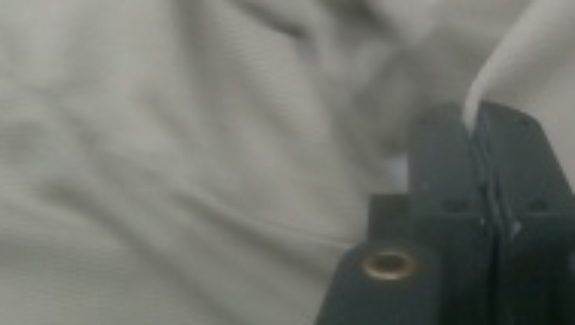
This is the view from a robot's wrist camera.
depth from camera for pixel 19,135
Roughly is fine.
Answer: 7 inches or so.
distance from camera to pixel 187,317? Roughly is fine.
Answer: Pixel 187,317 sits about 6 inches away.
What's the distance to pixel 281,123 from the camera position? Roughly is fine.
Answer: Approximately 7 inches.
